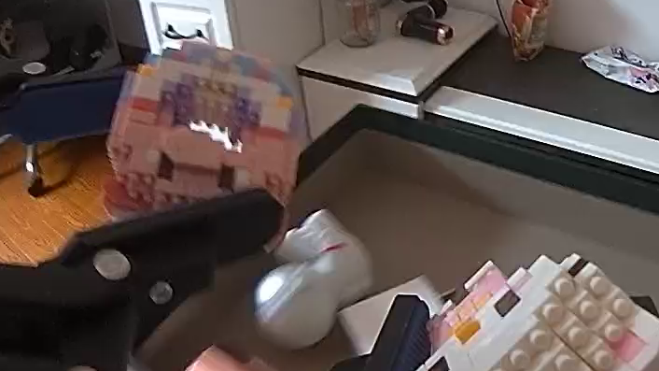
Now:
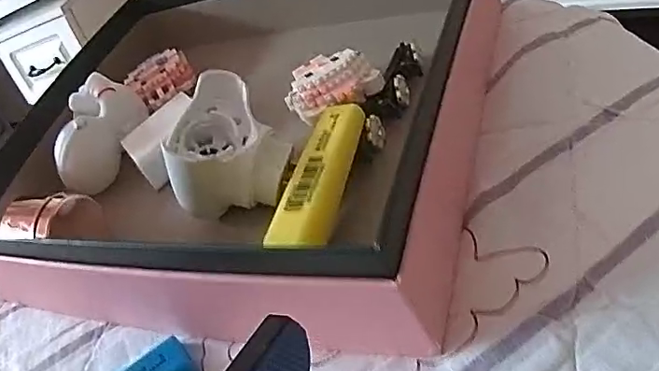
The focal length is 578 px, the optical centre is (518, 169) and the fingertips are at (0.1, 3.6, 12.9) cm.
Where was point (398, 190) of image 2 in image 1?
out of view
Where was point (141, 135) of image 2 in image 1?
[366, 315]
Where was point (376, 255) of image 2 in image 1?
out of view
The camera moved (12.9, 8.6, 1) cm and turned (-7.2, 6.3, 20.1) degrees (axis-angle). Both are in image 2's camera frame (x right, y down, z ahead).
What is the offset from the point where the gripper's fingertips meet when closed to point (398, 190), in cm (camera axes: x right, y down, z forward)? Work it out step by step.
In image 1: out of view, so can't triangulate
Depth ~ 17.4 cm
Right of the camera = (x - centre x) * depth / focal length = (398 - 518) * 17.4 / 578 = -3.6 cm
Down from the camera = (y - centre y) * depth / focal length = (190 - 169) * 17.4 / 578 = 0.6 cm
From the fingertips = (right, down, depth) - fingertips = (-3.6, 0.6, 17.4) - (0.1, 3.6, 12.9) = (-3.7, -3.0, 4.5) cm
Between the fingers? no
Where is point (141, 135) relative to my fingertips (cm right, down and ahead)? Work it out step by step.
In image 1: (366, 315)
Lens distortion: too large to triangulate
Depth ~ 27.1 cm
Right of the camera ~ -21.0 cm
Down from the camera ~ -1.8 cm
From the fingertips = (right, down, depth) - fingertips = (-21.0, -1.8, 27.1) - (0.1, 3.6, 12.9) = (-21.1, -5.4, 14.2) cm
Between the fingers? no
